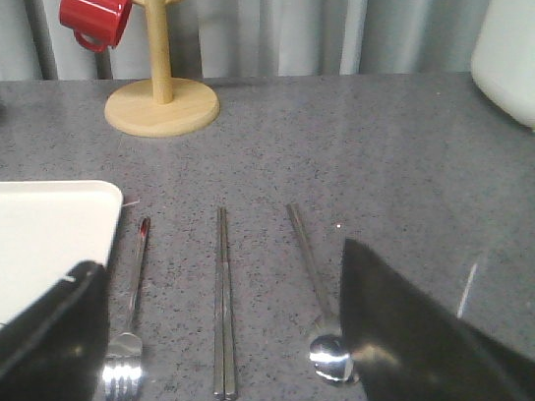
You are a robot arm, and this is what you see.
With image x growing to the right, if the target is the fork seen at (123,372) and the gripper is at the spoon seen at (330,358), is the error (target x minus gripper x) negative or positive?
negative
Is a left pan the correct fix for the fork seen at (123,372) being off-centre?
yes
